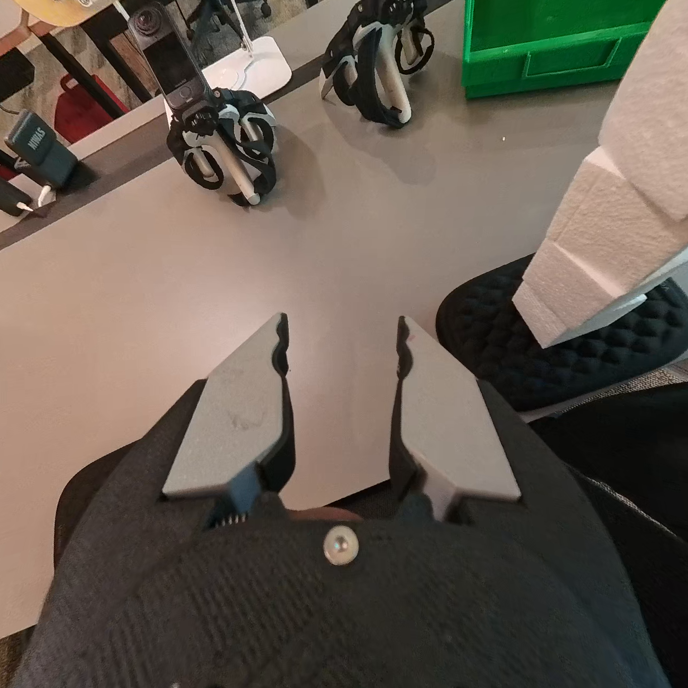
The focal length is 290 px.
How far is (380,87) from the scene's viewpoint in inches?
16.24

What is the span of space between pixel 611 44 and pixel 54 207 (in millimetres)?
809

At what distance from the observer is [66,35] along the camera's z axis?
2827 millimetres

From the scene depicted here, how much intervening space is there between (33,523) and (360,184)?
1.772 feet

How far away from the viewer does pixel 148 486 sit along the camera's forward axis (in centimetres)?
6.2

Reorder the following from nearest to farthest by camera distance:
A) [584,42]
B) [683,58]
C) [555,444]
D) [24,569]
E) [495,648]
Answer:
[495,648], [683,58], [555,444], [584,42], [24,569]

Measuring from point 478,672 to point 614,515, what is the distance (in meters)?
0.26

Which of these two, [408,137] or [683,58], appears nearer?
[683,58]

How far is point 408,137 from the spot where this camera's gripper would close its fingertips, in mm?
341

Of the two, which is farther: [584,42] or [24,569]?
[24,569]

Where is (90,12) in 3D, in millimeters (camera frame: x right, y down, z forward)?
(-316, -414, 361)

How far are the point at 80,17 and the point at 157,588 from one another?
62.7 cm

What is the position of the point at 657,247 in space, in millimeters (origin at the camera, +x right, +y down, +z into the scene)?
(118, -36, 109)

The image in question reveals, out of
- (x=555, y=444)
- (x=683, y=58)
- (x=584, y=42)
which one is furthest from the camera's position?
(x=584, y=42)

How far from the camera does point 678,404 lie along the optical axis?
0.22 m

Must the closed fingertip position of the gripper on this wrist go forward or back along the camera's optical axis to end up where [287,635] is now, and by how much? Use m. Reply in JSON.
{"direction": "back", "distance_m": 0.112}

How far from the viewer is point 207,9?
75.69 inches

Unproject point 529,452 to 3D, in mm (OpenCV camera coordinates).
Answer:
(45, 26, 70)

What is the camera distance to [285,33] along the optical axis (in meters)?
0.51

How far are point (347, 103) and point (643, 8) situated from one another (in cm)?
35.7

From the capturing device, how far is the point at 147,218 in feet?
1.44

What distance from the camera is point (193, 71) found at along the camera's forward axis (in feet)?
0.93

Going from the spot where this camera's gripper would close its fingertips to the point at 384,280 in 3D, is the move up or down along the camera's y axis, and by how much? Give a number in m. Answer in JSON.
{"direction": "up", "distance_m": 0.054}

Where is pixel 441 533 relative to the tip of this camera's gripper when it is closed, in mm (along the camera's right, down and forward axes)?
(18, 49, -101)

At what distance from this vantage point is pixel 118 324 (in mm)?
383

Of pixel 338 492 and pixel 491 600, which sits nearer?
pixel 491 600

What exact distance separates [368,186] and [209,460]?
0.37 m
